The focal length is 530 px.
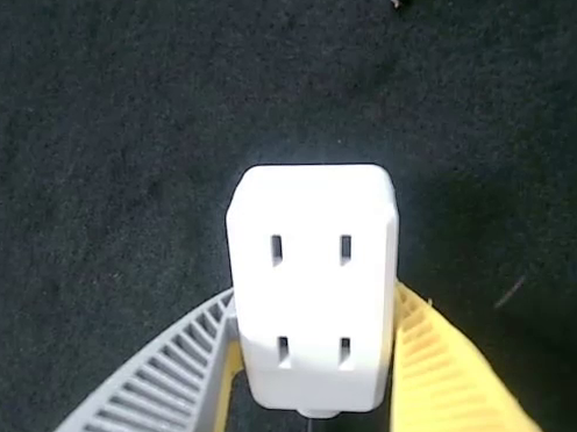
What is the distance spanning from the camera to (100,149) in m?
0.15

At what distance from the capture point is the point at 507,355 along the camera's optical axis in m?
0.12

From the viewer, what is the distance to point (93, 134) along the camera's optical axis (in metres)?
0.15

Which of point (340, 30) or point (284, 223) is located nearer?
point (284, 223)

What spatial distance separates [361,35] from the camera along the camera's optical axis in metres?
0.13

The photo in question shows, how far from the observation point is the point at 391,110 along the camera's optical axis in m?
0.13

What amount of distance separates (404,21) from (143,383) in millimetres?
97

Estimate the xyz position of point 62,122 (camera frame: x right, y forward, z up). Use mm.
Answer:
(-64, 149, 26)

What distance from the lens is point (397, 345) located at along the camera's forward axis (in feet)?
0.34

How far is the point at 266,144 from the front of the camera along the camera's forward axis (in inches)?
5.29

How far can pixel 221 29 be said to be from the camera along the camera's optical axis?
13.7 centimetres

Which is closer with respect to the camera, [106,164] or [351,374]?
[351,374]

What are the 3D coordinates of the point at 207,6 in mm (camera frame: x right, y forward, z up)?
(-21, 138, 55)

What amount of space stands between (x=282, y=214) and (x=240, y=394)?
2.52 inches

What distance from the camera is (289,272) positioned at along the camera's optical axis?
0.10 meters

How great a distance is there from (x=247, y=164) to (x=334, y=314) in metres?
0.05

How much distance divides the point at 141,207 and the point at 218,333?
5.4 centimetres

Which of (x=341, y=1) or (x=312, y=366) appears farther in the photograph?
(x=341, y=1)

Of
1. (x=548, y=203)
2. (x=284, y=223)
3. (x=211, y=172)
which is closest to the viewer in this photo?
(x=284, y=223)

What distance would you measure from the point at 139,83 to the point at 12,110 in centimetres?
4.1

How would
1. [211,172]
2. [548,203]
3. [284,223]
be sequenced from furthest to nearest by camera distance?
[211,172], [548,203], [284,223]

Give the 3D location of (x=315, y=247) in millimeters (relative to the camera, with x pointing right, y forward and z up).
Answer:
(5, 95, -6)

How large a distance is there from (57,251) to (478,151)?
0.12m
